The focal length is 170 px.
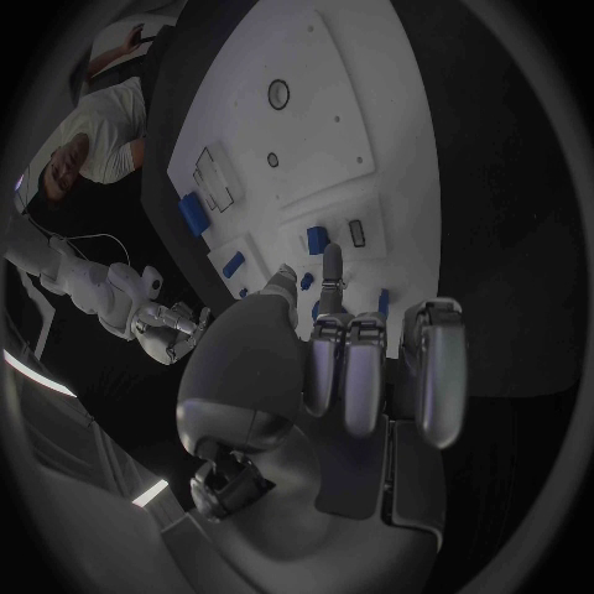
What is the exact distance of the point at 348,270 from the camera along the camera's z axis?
0.617 ft

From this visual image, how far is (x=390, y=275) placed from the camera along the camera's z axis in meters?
0.16

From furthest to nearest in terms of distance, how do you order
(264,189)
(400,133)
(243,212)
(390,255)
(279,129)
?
(243,212)
(264,189)
(390,255)
(279,129)
(400,133)

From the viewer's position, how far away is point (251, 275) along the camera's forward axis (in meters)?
0.27

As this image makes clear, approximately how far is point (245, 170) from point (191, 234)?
9.95 inches

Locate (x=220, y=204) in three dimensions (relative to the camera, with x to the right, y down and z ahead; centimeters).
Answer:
(-10.4, -9.9, 19.8)

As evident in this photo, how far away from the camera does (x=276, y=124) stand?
11.8 centimetres

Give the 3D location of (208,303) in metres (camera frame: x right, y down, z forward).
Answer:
(-0.332, 0.017, 0.566)

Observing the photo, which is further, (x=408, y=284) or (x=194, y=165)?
(x=194, y=165)

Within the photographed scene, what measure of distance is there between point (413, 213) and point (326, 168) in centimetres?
8.1

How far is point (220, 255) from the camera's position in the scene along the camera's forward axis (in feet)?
0.94

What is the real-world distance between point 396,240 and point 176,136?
338 millimetres

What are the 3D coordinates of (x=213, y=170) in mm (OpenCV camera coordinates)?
(-105, -125, 168)

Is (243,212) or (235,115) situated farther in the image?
(243,212)

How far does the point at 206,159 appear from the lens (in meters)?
0.16

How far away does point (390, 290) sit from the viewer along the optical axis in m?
0.17

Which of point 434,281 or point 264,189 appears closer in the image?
point 434,281

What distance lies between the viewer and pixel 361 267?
0.579 feet

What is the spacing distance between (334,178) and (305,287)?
0.12 m

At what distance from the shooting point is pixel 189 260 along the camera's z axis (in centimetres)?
42.8

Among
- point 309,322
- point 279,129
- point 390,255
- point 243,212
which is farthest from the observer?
point 309,322

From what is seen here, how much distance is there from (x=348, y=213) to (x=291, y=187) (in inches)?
2.33

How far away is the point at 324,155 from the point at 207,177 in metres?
0.16
